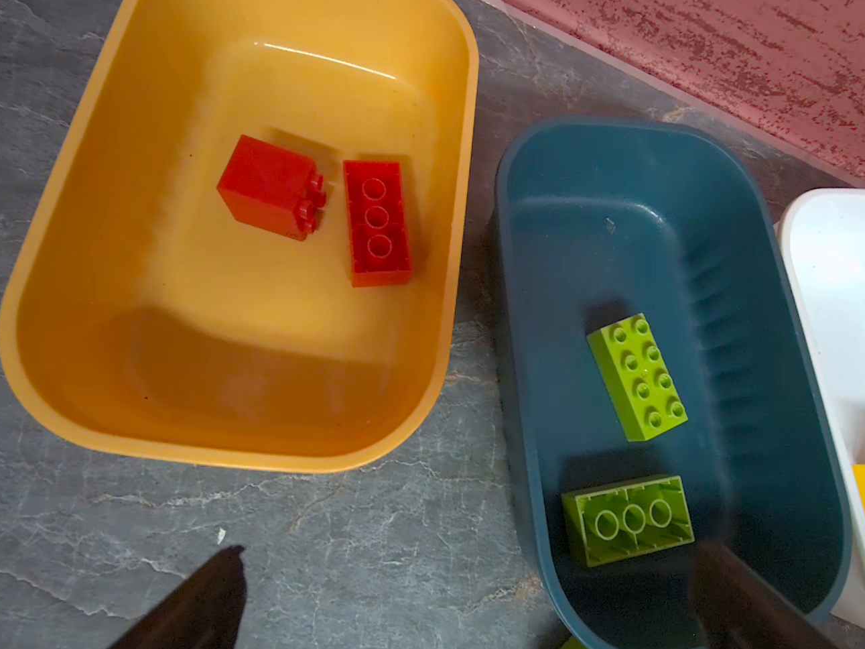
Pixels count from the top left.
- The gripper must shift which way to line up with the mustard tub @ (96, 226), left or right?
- Left.
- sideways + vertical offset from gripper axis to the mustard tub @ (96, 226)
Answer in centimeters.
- Left by 16.0cm; up by 3.0cm.
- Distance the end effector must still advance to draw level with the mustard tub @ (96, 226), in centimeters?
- 13.2cm.
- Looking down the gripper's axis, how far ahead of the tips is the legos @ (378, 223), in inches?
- 7.3in.
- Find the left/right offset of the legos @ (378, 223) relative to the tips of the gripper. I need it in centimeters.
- Left by 4.7cm.
